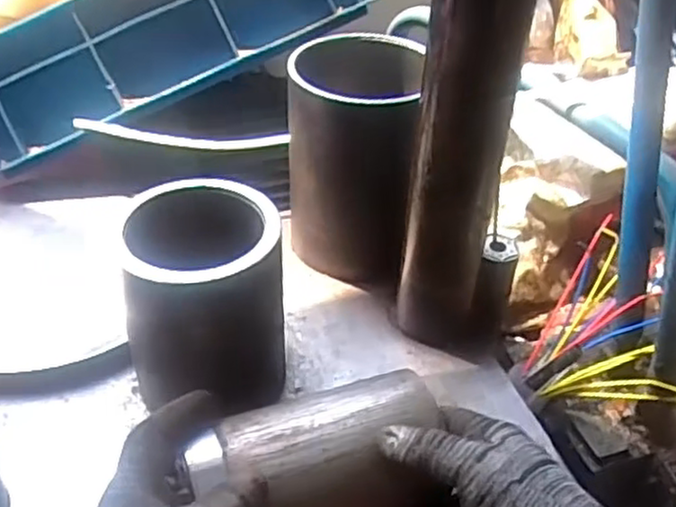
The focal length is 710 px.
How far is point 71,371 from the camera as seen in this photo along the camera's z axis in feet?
1.811

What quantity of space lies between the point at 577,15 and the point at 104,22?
2.032 ft

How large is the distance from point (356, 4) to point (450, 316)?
0.329 m

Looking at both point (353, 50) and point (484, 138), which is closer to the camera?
point (484, 138)

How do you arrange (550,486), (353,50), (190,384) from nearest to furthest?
(550,486), (190,384), (353,50)

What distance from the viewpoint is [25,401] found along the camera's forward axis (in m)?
0.541

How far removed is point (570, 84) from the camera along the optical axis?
0.869m

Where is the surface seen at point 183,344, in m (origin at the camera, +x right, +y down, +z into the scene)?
(-0.103, 0.061, 0.477)

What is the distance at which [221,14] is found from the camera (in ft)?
2.243

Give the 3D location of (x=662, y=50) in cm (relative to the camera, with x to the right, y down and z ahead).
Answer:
(24.5, -15.3, 53.0)

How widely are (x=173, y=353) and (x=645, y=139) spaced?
403 millimetres

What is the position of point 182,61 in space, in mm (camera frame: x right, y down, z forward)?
(-152, -187, 693)

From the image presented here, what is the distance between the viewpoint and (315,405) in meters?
0.436

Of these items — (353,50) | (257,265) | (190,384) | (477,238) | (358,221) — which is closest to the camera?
(257,265)

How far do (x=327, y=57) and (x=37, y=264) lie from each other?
1.075ft

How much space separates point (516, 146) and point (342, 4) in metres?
0.260

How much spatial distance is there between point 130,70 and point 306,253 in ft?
0.808

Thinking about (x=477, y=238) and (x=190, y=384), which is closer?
(x=190, y=384)

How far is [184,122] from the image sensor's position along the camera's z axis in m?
0.818

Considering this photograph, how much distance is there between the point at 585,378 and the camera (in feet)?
2.187

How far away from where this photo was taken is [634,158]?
58.1 cm

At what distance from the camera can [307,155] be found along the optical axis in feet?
1.960

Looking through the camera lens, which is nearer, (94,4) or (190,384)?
(190,384)
